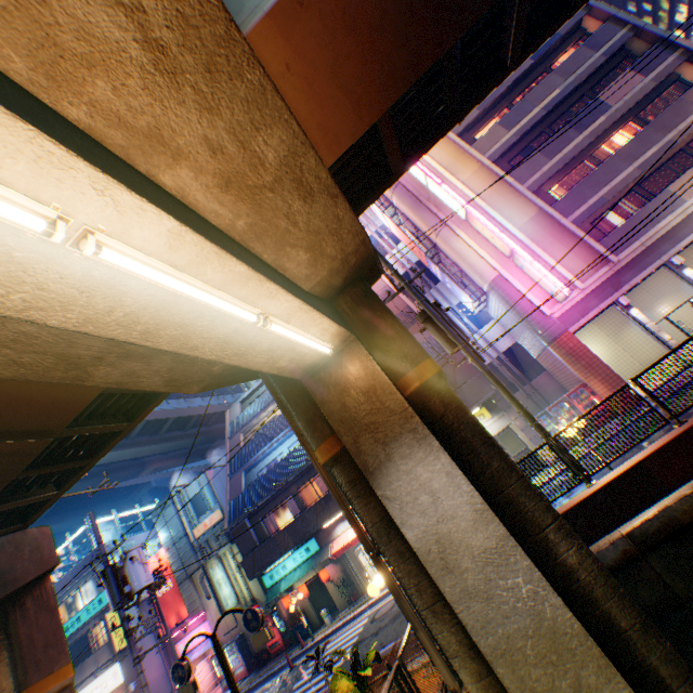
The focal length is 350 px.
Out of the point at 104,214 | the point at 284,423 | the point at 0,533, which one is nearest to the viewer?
the point at 104,214

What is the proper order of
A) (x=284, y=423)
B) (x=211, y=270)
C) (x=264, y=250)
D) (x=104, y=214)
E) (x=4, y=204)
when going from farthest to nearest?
(x=284, y=423), (x=264, y=250), (x=211, y=270), (x=104, y=214), (x=4, y=204)

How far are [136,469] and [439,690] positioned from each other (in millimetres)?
47246

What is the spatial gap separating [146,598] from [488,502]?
2552cm

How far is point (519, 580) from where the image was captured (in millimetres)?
5449

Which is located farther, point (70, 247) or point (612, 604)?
point (612, 604)

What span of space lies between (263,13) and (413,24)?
6.91ft

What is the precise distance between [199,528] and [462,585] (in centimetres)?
2507

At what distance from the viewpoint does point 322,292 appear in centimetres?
689

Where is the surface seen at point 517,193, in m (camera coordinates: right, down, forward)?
(9.79, -8.80, 19.89)

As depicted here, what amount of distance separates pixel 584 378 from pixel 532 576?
49.6ft

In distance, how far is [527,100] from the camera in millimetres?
20516

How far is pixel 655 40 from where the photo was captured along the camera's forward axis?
18703 millimetres

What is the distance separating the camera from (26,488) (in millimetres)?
10344

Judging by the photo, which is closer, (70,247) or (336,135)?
(70,247)

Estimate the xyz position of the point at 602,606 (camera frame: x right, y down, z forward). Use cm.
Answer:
(393, 400, 532)

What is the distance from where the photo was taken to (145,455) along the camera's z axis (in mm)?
41688

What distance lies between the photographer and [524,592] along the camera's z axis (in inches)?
212

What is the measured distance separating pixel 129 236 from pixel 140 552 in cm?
1606

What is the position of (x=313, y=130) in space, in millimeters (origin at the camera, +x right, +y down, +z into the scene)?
(-459, -3000, 4812)

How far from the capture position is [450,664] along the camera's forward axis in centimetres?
661

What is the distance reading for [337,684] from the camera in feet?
23.1

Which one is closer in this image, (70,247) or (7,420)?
(70,247)
